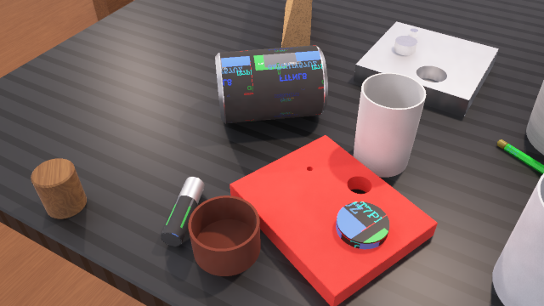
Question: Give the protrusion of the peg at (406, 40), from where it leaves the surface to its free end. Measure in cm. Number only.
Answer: 1.2

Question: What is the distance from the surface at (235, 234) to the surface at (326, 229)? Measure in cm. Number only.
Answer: 7.7

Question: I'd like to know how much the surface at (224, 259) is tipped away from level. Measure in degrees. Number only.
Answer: 90

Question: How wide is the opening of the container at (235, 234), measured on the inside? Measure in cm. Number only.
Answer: 5.1

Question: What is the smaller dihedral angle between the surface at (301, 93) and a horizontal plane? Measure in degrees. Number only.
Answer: 74

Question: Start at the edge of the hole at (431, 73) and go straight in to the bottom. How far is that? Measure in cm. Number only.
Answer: 1.8

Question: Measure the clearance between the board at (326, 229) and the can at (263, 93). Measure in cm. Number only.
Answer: 3.2

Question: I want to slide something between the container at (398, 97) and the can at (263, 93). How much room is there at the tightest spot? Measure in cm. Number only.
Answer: 4.3

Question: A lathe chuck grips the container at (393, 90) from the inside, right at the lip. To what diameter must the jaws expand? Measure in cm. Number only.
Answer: 5.3

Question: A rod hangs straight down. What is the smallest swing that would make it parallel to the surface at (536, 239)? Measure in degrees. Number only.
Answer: 0

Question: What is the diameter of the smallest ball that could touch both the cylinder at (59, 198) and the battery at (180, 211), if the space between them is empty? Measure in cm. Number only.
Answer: 8.3

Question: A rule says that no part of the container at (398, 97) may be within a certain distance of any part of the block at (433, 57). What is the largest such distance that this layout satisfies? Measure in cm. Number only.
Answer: 8.1

